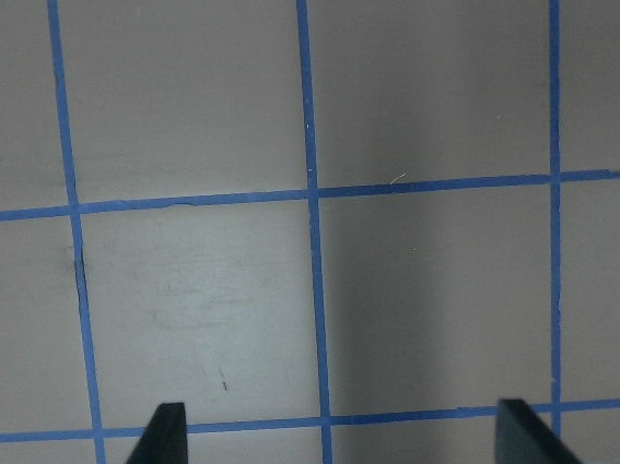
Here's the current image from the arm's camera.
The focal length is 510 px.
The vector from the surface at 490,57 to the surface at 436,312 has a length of 25.8 cm.
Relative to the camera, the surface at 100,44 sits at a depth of 48.6 cm.
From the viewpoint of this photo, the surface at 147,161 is 49.9 cm away.
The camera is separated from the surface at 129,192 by 50.2 cm.
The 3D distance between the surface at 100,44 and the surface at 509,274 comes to 46.5 cm.
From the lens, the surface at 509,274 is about 51.6 cm away.
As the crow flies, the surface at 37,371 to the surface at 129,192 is 21.3 cm.
